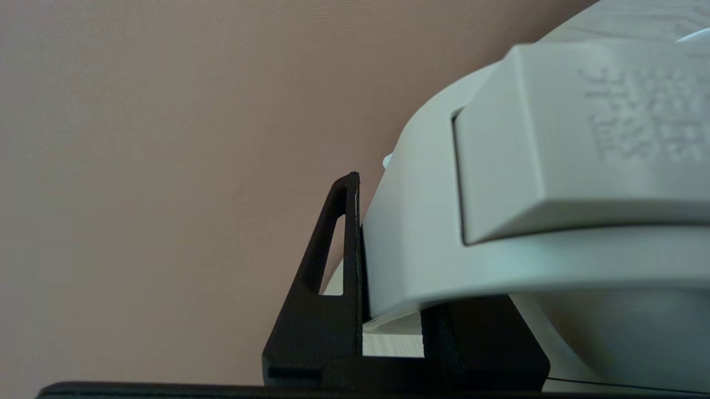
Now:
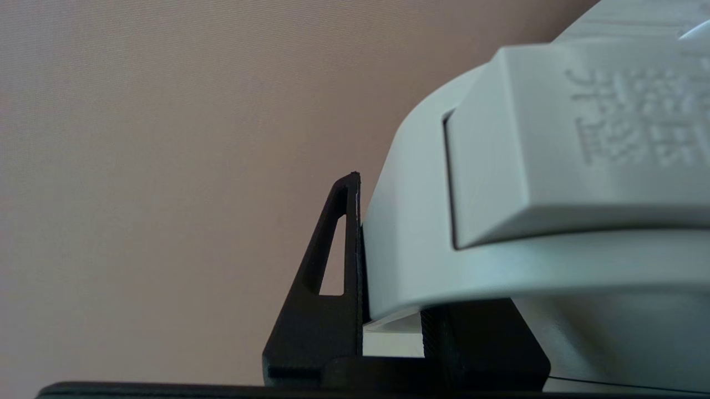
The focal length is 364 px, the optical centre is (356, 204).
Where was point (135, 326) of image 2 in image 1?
[66, 291]
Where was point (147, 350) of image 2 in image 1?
[78, 319]
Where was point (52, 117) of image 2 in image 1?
out of view
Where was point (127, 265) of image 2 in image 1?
[64, 223]
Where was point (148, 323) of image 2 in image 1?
[83, 290]
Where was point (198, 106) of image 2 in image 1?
[168, 53]
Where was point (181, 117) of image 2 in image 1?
[146, 63]
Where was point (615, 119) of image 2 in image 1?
moved
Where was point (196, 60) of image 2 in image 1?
out of view
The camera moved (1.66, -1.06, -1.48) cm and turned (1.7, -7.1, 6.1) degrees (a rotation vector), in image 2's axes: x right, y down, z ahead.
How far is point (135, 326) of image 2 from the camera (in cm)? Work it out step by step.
In image 1: (66, 291)
Lens distortion: small
Without the rotation = (66, 291) rotated by (-1.7, 7.1, -6.1) degrees = (142, 321)
Parallax in x = 142 - 135 = 7 px, too small to triangulate
Estimated depth ~ 46.8 cm
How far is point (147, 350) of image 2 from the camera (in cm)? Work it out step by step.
In image 1: (78, 319)
Lens distortion: small
Without the rotation = (78, 319) rotated by (-1.7, 7.1, -6.1) degrees = (154, 346)
Parallax in x = 154 - 147 = 7 px, too small to triangulate
Estimated depth ~ 49.9 cm
